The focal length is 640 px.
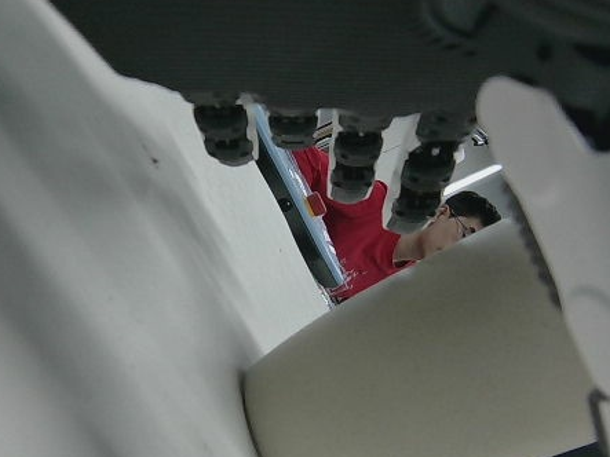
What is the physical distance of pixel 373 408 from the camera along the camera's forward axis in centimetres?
18.5

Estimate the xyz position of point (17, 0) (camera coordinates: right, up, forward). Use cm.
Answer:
(-7.6, 6.0, 17.1)

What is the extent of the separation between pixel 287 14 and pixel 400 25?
14 millimetres

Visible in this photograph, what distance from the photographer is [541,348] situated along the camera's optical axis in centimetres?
17.4

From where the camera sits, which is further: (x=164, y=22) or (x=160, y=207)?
(x=160, y=207)

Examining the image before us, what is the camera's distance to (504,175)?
0.283ft

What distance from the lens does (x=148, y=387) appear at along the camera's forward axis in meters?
0.143

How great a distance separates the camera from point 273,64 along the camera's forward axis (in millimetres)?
89

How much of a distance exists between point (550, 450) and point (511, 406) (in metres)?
0.020

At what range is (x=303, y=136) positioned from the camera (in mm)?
169

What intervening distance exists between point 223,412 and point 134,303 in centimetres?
5.1

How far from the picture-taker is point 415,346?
185mm

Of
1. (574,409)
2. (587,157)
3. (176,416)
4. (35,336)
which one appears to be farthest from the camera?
(574,409)

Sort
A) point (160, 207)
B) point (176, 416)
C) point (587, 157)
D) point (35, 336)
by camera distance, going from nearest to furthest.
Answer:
point (587, 157) < point (35, 336) < point (176, 416) < point (160, 207)

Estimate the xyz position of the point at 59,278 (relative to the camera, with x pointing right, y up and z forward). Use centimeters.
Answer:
(-4.9, -1.0, 12.5)

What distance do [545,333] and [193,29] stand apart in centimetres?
13.3

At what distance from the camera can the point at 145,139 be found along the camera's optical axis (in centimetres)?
23.6

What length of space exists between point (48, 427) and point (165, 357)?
0.204ft

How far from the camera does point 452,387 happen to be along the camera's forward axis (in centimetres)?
17.9

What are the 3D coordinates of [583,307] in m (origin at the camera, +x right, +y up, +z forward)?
(0.036, -0.010, 0.082)

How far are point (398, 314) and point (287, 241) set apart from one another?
14.36 inches

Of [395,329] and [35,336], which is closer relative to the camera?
[35,336]

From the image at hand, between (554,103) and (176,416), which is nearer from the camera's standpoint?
(554,103)
